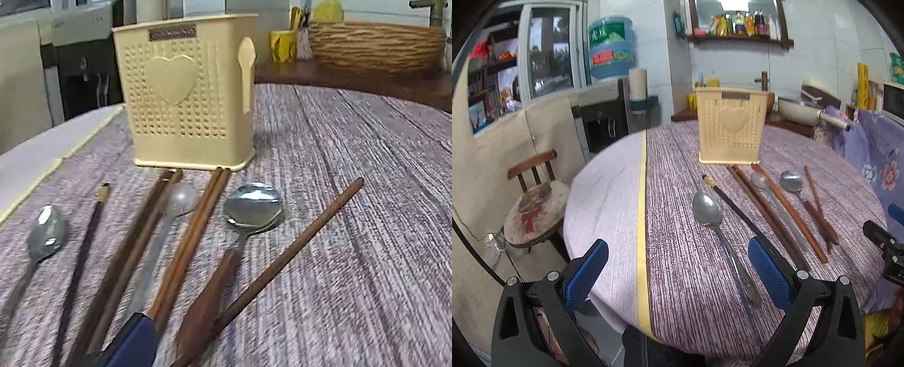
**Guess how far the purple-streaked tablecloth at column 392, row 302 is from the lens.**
0.187 meters

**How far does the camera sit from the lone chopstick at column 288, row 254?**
0.239 meters

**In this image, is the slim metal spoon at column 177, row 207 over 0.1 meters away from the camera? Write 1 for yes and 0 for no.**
1

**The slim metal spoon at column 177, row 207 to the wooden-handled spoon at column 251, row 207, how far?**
0.064 meters

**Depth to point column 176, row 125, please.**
0.377 meters

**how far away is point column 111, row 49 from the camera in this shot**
0.896 meters

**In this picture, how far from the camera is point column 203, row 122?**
0.364 meters

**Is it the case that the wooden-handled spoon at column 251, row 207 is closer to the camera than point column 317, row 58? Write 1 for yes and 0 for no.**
1

